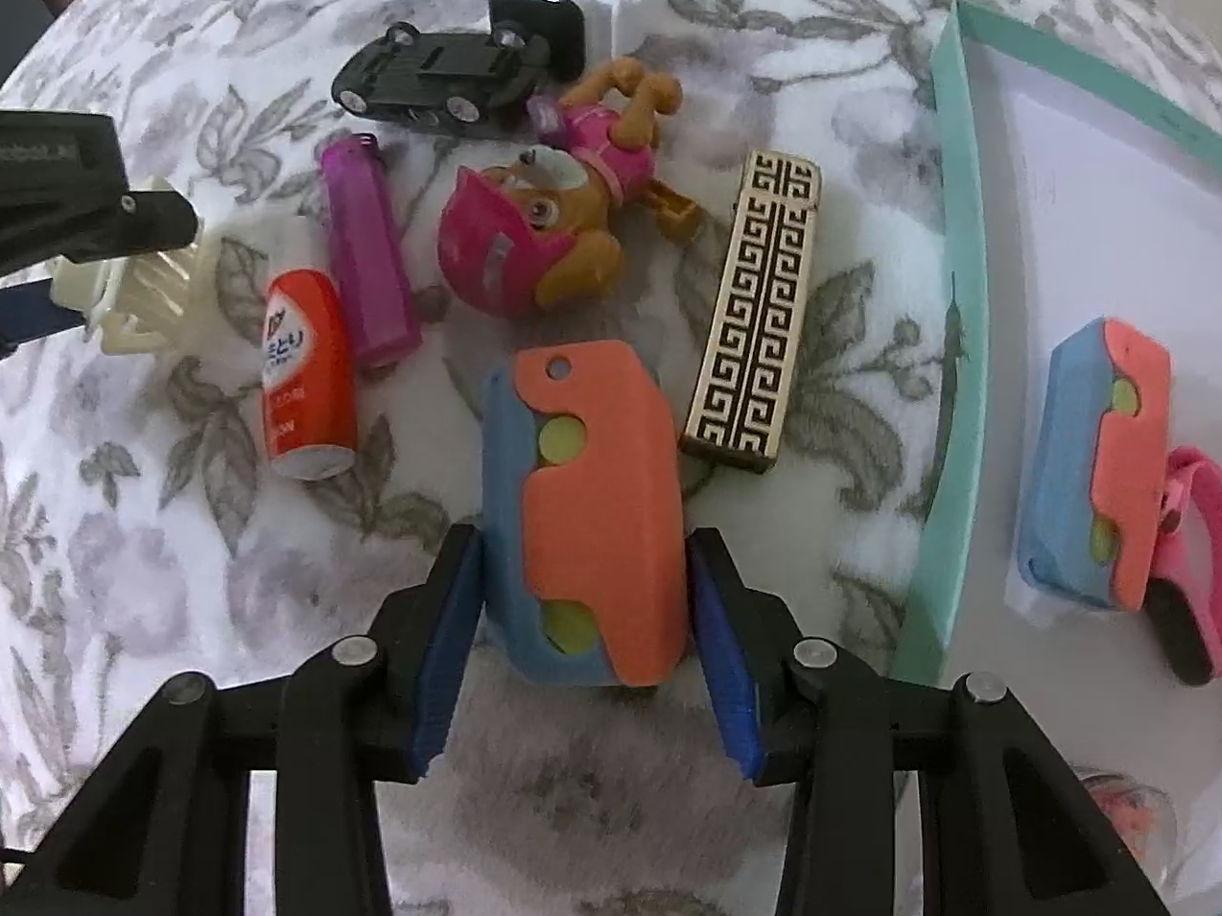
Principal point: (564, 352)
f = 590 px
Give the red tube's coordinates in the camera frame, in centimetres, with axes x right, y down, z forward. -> (-6.5, -0.3, 13.2)
